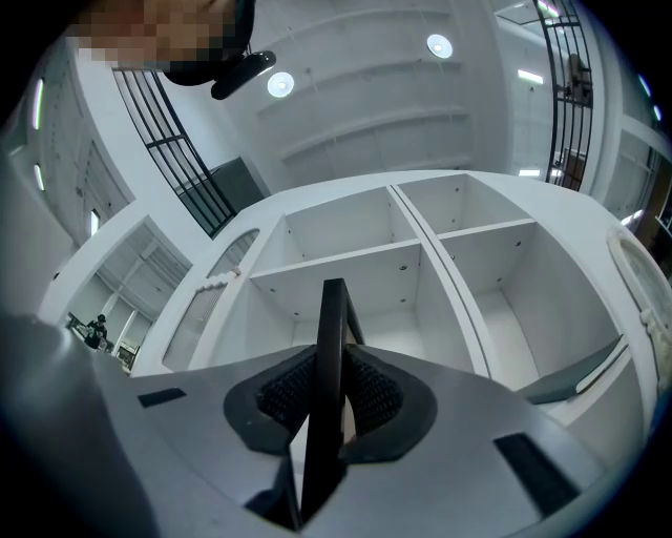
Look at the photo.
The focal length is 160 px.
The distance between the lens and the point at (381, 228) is 598 millimeters.
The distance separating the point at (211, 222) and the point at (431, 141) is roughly 4698 millimeters.
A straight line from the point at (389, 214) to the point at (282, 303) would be 473 millimeters long.
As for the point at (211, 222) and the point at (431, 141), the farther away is the point at (431, 141).
